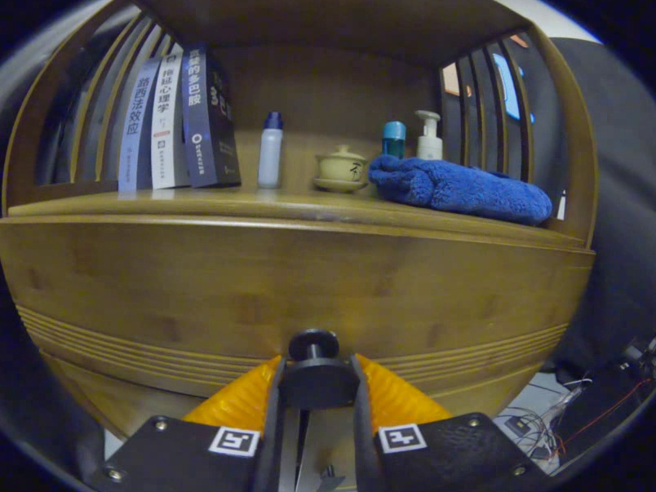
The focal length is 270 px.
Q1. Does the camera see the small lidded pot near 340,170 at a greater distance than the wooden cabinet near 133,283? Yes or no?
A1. yes

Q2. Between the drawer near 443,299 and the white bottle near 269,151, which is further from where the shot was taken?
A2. white bottle

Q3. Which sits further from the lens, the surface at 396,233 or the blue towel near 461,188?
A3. blue towel near 461,188

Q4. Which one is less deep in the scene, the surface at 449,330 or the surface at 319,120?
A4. surface at 449,330

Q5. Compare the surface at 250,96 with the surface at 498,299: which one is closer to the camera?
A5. surface at 498,299

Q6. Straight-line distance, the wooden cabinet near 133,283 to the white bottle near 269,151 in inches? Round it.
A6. 12

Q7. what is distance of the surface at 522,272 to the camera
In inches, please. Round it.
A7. 6

